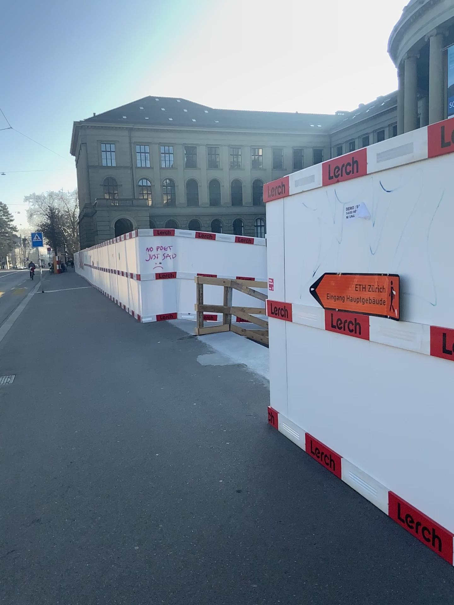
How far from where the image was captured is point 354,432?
319cm

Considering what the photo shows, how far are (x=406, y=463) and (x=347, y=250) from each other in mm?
1289

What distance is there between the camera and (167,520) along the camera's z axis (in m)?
2.94

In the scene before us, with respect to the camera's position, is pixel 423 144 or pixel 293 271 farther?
pixel 293 271

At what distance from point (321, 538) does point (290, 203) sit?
7.55 ft

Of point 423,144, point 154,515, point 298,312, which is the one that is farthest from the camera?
point 298,312

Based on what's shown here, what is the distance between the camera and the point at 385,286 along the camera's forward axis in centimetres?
280

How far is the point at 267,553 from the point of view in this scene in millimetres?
2559

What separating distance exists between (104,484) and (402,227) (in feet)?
8.28

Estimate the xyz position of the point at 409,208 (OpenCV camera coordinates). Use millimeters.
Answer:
(942, -452, 2582)

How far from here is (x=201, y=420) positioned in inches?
182

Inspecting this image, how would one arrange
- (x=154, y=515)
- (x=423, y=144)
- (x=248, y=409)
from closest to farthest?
1. (x=423, y=144)
2. (x=154, y=515)
3. (x=248, y=409)

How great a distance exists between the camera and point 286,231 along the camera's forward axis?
3934mm

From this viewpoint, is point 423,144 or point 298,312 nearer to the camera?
point 423,144

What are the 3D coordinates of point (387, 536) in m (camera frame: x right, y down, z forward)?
(0.85, 1.27, 2.64)

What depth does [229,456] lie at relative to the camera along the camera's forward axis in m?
3.79

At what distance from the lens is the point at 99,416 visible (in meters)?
4.83

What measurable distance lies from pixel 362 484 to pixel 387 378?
30.5 inches

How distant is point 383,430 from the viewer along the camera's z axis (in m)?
2.88

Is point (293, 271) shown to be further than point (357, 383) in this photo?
Yes

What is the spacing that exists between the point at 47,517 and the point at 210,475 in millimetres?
1072

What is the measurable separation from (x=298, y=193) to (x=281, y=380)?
154 centimetres

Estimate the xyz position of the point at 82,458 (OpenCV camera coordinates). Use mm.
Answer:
(-1097, 1246, 3844)
